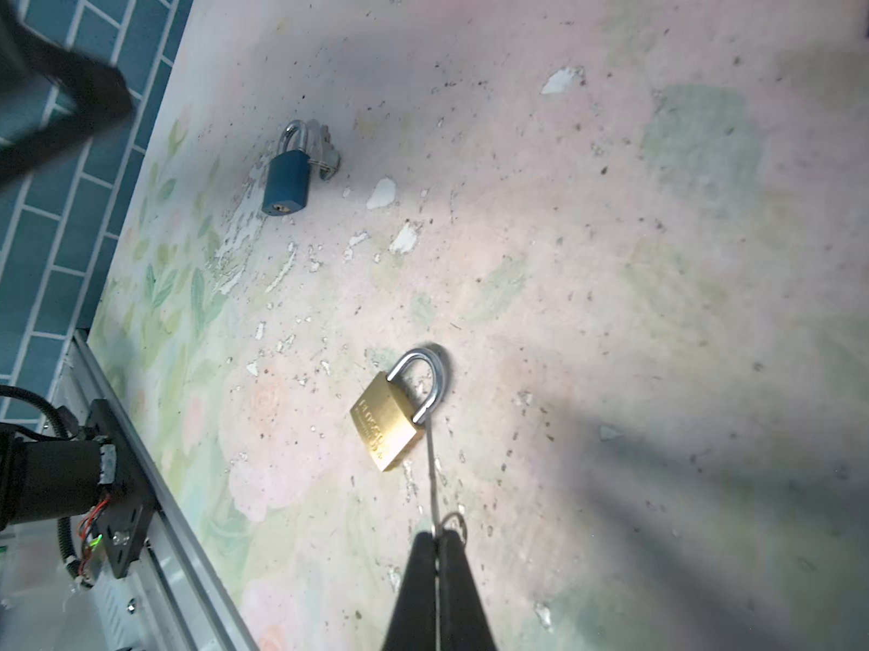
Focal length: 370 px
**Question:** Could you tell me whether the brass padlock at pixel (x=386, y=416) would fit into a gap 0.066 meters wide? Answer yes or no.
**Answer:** yes

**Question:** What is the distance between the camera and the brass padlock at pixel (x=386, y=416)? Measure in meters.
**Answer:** I'd say 0.168 meters.

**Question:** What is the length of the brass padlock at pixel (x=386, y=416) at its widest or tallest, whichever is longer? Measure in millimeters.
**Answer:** It's about 51 millimeters long.

